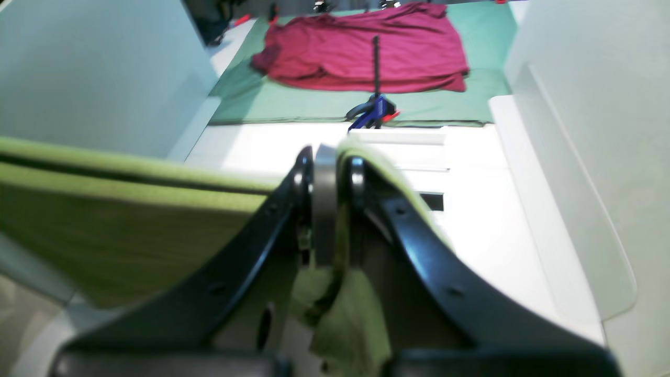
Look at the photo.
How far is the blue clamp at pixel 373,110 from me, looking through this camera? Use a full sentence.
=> The camera depth at the blue clamp at pixel 373,110 is 74.5 centimeters.
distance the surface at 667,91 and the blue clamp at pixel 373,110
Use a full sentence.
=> A straight line from the surface at 667,91 to the blue clamp at pixel 373,110 would be 51.6 centimeters long.
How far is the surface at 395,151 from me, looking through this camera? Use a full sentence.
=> From the lens, the surface at 395,151 is about 70.6 centimeters away.
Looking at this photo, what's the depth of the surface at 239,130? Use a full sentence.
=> In this image, the depth of the surface at 239,130 is roughly 83.2 centimeters.
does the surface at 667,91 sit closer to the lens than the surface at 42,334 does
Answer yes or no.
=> Yes
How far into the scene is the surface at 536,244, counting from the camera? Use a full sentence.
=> Along the camera's viewing axis, the surface at 536,244 is 52.6 centimeters out.
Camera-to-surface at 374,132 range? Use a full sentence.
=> From the lens, the surface at 374,132 is about 74.9 centimeters away.
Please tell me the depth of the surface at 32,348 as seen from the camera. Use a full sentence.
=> The distance from the camera to the surface at 32,348 is 51.5 centimeters.
